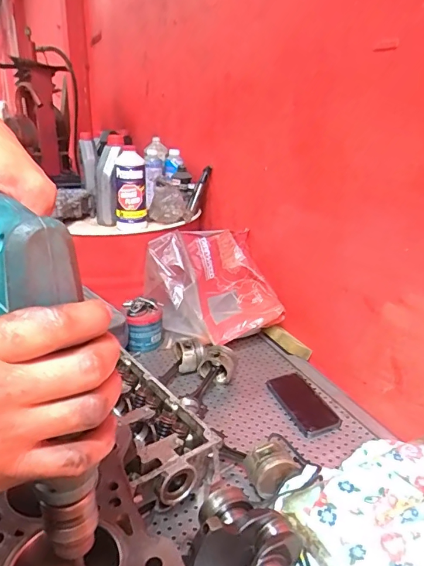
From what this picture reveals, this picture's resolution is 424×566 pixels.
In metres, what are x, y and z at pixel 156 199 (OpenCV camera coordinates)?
(-0.155, -0.231, 1.219)

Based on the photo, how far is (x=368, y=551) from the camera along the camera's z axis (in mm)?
560

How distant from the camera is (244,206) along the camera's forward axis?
3.954ft

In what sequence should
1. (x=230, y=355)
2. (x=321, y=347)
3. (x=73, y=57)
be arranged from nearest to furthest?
1. (x=230, y=355)
2. (x=321, y=347)
3. (x=73, y=57)

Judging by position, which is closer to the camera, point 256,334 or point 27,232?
point 27,232

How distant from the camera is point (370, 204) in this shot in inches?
31.90

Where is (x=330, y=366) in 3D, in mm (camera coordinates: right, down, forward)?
(261, 185, 974)

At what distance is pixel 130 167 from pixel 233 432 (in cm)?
67.9

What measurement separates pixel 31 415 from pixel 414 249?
2.243ft

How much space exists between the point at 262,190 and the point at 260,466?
2.284ft

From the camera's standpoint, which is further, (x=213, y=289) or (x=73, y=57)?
(x=73, y=57)

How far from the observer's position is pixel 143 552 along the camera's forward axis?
0.31 metres

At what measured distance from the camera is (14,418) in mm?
203

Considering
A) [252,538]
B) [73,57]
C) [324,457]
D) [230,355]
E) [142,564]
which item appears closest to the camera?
[142,564]

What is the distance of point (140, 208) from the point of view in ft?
3.78

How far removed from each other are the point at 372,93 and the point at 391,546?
2.307ft

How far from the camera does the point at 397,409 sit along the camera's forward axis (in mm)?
802

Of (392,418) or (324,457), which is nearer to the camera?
(324,457)

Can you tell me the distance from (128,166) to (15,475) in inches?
38.30

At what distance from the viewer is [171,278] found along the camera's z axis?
115.7 centimetres

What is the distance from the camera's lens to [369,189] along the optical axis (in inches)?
31.92

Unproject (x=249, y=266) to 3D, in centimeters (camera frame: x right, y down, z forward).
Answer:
(9.5, -4.0, 110.3)

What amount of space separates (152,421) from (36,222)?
54.6 centimetres
